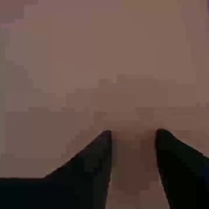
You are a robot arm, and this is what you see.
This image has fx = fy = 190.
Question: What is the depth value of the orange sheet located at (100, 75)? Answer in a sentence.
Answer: The orange sheet located at (100, 75) sits 11.7 centimeters from the camera.

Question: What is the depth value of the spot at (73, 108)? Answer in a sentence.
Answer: The spot at (73, 108) sits 11.8 centimeters from the camera.

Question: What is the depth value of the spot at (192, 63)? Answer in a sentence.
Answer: The spot at (192, 63) sits 11.2 centimeters from the camera.

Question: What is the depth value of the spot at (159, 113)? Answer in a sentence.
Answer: The spot at (159, 113) sits 11.3 centimeters from the camera.

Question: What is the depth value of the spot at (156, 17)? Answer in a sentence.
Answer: The spot at (156, 17) sits 11.4 centimeters from the camera.

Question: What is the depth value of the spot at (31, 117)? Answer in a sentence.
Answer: The spot at (31, 117) sits 12.1 centimeters from the camera.

